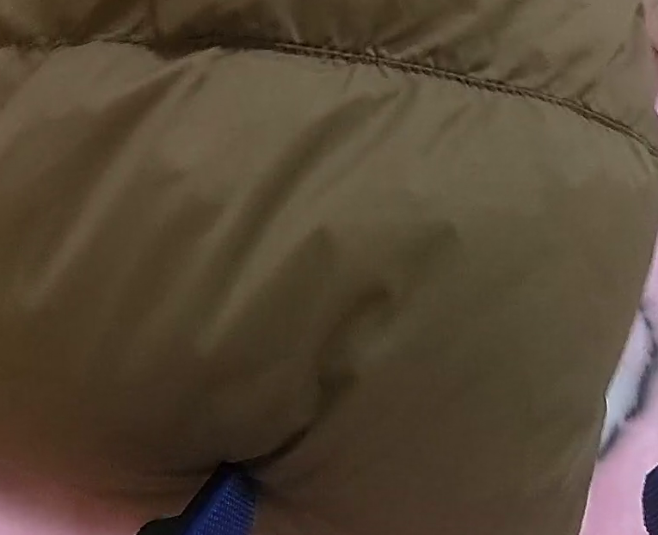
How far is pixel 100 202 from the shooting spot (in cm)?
9.0

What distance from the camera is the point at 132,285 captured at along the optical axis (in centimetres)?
9.1

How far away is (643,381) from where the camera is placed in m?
0.152

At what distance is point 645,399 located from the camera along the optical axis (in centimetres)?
14.8

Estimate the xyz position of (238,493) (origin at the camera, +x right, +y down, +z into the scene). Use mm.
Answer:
(-22, 49, 109)

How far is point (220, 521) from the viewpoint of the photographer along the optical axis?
0.323ft

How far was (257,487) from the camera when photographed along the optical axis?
117mm

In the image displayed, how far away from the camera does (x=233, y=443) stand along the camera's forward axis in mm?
104

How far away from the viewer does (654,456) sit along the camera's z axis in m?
0.135

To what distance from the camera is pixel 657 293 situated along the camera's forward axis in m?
0.173
